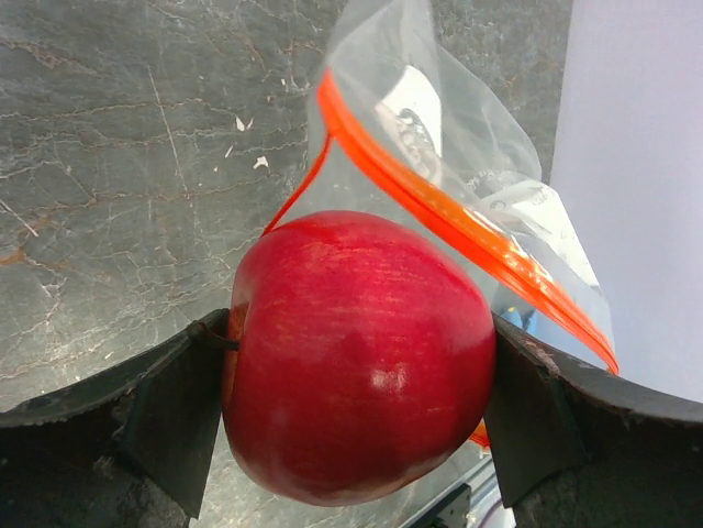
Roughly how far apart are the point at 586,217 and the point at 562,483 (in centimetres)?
62.2

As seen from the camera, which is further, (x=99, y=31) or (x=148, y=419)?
(x=99, y=31)

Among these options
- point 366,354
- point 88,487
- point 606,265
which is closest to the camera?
point 88,487

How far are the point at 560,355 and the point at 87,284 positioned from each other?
20.1 centimetres

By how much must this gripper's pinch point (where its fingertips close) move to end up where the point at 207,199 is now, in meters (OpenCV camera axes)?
(-0.082, -0.054, 0.088)

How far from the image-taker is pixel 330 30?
284 millimetres

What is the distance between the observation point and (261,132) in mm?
257

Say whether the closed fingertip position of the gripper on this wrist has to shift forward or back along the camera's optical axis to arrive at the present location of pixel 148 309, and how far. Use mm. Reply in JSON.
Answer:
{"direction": "forward", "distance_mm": 73}

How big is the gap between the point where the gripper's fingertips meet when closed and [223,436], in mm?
169

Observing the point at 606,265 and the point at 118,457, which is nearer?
the point at 118,457

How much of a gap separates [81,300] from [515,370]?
0.193m

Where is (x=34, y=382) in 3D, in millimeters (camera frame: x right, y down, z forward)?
(-145, 53, 189)

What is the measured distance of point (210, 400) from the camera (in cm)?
12.3

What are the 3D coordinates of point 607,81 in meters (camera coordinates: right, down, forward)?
(0.351, -0.255, 0.596)

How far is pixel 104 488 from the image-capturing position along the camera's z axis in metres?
0.072

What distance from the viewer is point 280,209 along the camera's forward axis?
0.903ft

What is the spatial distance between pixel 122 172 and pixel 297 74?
4.91 inches

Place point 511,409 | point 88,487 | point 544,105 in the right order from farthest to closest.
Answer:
1. point 544,105
2. point 511,409
3. point 88,487

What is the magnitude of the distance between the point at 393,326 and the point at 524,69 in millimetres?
516

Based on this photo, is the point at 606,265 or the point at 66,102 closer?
the point at 66,102

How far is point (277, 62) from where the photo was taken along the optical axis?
10.16 inches

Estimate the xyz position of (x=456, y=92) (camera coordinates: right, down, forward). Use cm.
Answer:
(9.3, -16.2, 40.6)

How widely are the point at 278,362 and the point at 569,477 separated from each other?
0.062 m

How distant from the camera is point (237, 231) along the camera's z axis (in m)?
0.255

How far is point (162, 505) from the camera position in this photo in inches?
3.66

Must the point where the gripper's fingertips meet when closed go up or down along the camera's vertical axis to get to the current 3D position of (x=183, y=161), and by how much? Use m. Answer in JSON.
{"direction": "up", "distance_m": 0.073}

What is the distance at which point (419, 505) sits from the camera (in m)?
0.472
